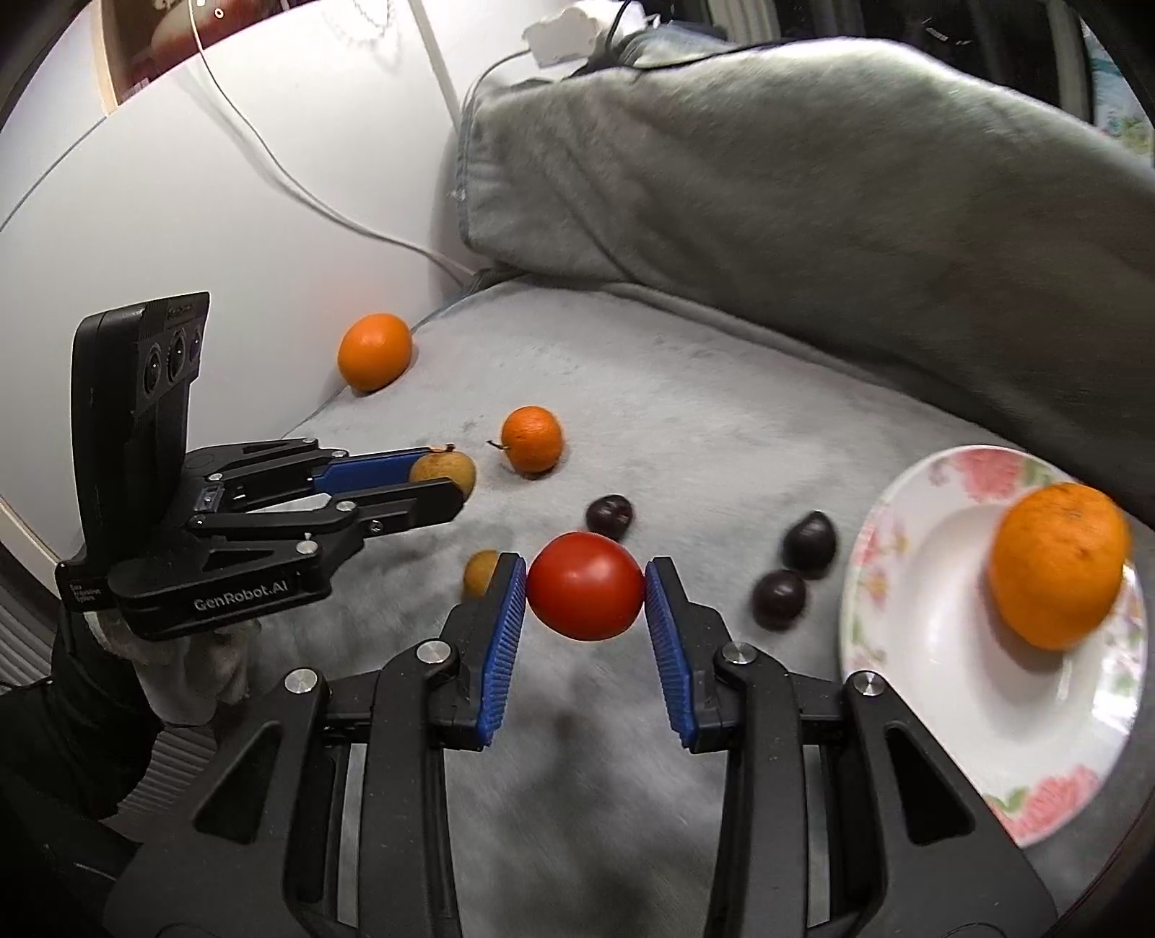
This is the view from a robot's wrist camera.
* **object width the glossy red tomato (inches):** 1.2
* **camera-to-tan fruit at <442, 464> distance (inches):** 7.1
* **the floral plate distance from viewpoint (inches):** 5.1
